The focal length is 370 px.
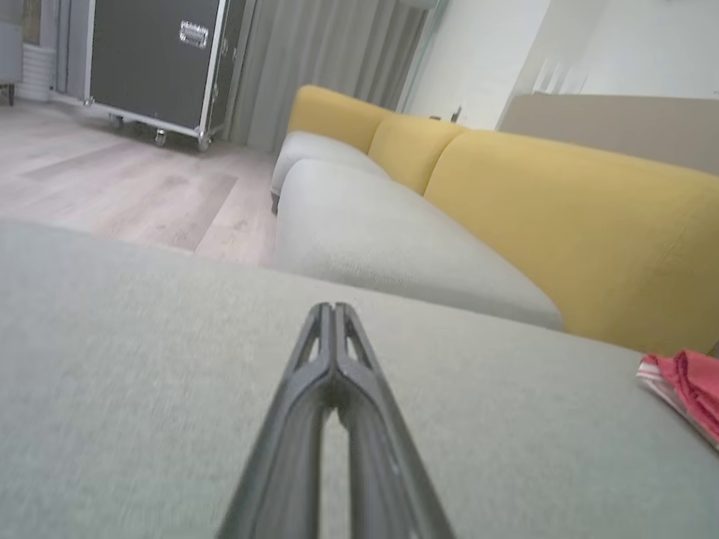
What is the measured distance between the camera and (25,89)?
7.402ft

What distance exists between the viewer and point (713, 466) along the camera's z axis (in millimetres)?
331

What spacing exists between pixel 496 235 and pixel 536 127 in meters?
0.773

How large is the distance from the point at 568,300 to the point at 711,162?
0.540 m

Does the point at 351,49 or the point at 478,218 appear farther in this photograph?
the point at 351,49

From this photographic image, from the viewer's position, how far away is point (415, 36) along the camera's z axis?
3.356m

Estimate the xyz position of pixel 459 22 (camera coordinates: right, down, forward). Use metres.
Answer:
(0.681, -1.699, 2.595)

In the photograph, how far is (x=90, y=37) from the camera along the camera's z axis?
197.1 centimetres

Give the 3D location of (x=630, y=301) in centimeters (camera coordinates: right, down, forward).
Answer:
(52.4, 6.2, 73.4)

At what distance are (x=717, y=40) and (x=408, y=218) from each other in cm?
124.2

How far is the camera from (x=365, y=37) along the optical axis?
3265mm

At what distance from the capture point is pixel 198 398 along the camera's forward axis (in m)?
0.202

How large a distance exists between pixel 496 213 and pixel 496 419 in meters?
0.987

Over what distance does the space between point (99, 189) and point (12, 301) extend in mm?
1454

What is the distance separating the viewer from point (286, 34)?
10.233ft

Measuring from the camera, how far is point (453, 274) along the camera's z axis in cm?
70.6

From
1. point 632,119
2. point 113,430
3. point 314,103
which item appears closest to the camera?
point 113,430

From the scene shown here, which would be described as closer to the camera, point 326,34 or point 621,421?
point 621,421

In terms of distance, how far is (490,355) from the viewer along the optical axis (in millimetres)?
378

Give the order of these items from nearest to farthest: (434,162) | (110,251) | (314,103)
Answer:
1. (110,251)
2. (434,162)
3. (314,103)

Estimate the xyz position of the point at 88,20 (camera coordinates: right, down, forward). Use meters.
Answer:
(-1.532, -1.422, 1.944)

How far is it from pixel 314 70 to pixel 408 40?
0.883 meters

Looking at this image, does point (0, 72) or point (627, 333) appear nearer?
point (627, 333)
